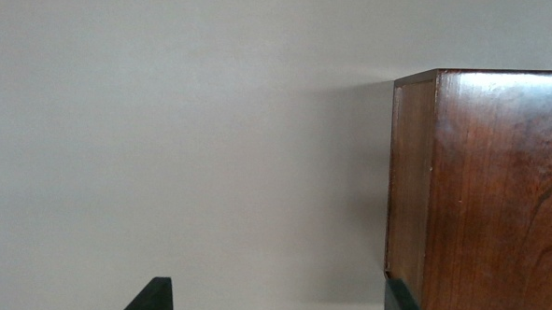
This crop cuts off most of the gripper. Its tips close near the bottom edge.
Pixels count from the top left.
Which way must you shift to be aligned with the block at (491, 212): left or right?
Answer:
I'm going with right.
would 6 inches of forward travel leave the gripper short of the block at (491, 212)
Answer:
yes
